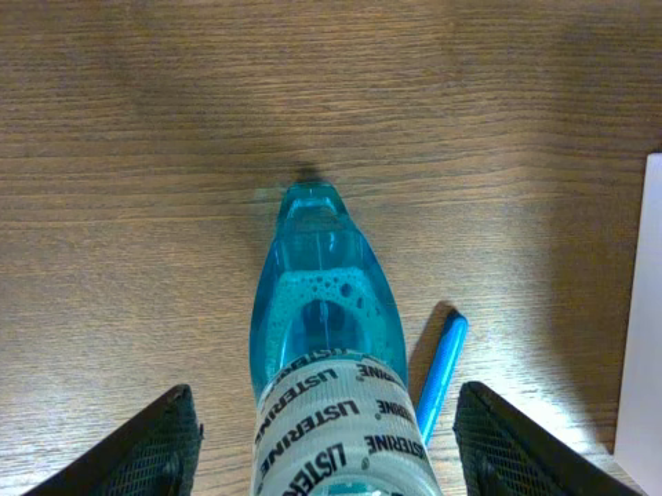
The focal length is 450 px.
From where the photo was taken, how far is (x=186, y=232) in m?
0.231

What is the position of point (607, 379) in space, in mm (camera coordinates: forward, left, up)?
(265, -166, -79)

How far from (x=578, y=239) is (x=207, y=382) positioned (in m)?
0.220

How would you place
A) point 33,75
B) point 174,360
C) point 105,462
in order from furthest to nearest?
point 174,360 > point 33,75 > point 105,462

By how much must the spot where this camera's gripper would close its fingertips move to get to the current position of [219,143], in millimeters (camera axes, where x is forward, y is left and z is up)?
(127, 54, 86)

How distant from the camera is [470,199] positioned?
0.236m

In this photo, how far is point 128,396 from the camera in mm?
249

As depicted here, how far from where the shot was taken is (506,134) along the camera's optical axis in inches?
9.03

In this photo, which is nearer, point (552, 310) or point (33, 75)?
point (33, 75)

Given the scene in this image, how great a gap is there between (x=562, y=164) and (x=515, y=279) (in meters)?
0.066

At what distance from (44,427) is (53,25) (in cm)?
21.2

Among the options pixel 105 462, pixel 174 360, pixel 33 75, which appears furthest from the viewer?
pixel 174 360

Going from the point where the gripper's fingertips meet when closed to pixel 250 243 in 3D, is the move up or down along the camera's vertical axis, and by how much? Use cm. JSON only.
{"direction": "up", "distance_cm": 3.6}

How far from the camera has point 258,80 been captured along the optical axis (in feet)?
0.715

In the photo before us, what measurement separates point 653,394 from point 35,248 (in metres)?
0.337

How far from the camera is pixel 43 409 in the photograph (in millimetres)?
247

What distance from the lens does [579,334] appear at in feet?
0.845

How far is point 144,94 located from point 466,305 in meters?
0.200

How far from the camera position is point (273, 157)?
226 millimetres

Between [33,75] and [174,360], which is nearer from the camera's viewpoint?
[33,75]

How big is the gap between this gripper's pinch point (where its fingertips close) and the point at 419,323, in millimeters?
163

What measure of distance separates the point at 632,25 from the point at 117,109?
0.845ft

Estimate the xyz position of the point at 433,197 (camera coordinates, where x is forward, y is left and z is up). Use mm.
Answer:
(235, -54, 26)

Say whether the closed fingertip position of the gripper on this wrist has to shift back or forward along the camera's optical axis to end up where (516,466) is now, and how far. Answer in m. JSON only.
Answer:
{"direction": "back", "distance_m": 0.027}

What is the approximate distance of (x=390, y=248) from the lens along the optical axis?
0.786ft

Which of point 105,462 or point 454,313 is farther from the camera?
point 454,313

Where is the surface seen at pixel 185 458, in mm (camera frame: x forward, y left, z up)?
(88, 29, -41)
